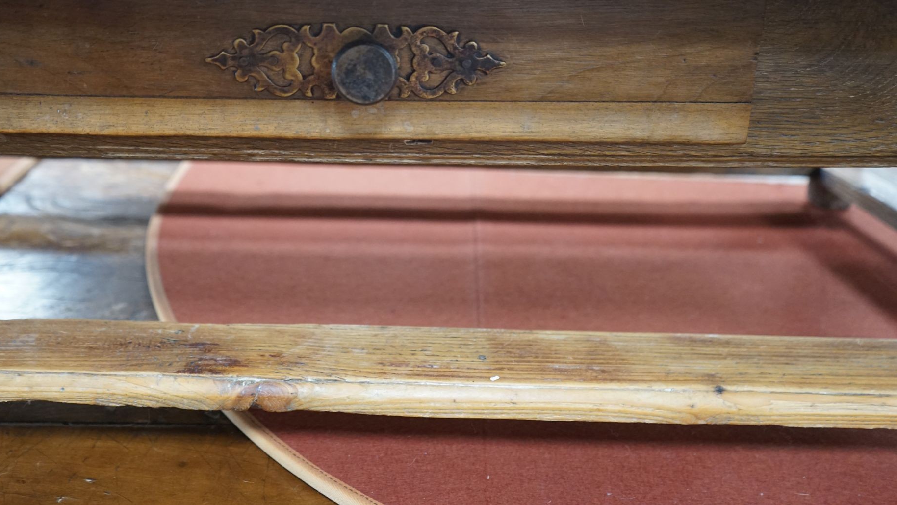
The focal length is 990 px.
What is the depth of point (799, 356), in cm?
60.9
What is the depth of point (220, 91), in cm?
54.4
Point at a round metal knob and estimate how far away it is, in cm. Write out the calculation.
Position in the image: (365, 72)
Opposite edges: (333, 70), (397, 74)
Apparent size = √((397 − 333)² + (74 − 70)²) = 64 px
Actual size ≈ 3.4 cm
Depth = focal length × actual size / apparent size = 990 × 3.4 / 64 = 52.6 cm
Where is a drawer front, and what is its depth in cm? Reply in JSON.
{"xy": [364, 55], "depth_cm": 52.1}
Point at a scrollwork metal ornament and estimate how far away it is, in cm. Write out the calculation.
Position in the image: (319, 49)
Opposite edges: (206, 59), (503, 63)
Apparent size = √((503 − 206)² + (63 − 59)²) = 297 px
Actual size ≈ 16.0 cm
Depth = focal length × actual size / apparent size = 990 × 16.0 / 297 = 53.3 cm
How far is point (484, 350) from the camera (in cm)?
61.9
